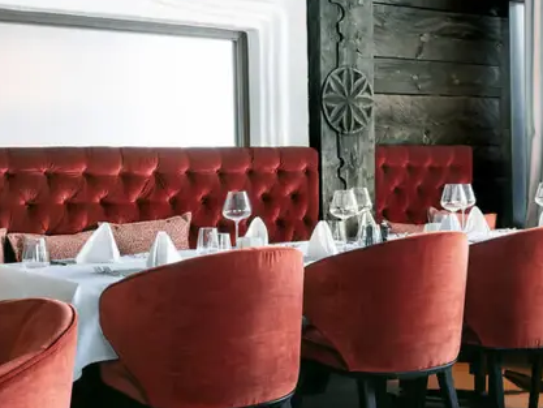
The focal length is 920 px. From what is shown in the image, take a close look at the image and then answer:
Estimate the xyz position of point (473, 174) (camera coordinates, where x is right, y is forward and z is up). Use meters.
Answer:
(1.41, 6.40, 0.21)

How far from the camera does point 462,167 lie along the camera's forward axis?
20.1ft

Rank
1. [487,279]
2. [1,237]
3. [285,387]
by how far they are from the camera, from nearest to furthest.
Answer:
[285,387] < [487,279] < [1,237]

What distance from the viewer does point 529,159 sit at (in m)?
6.37

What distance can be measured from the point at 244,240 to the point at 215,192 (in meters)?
1.56

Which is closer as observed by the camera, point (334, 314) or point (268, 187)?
point (334, 314)

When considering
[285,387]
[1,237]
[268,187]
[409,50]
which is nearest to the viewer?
[285,387]

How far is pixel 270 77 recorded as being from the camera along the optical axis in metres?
5.32

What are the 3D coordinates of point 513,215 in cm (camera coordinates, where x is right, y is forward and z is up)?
(171, 648, -8)

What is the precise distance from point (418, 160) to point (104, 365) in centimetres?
345

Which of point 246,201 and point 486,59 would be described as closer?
point 246,201

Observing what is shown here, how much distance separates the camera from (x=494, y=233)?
14.2 feet

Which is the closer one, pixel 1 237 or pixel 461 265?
pixel 461 265

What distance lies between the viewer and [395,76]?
6023mm

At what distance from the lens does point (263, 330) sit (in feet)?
8.80

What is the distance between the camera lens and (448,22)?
6.25 metres

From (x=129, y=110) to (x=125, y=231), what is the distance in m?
0.76

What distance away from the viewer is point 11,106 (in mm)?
4491

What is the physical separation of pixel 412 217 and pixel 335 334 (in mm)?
2949

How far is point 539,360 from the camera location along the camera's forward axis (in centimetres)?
414

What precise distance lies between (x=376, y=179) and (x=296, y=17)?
1.14m

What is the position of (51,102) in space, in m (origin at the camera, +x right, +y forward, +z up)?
(-1.10, 4.61, 0.51)

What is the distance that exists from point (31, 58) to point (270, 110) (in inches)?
55.7
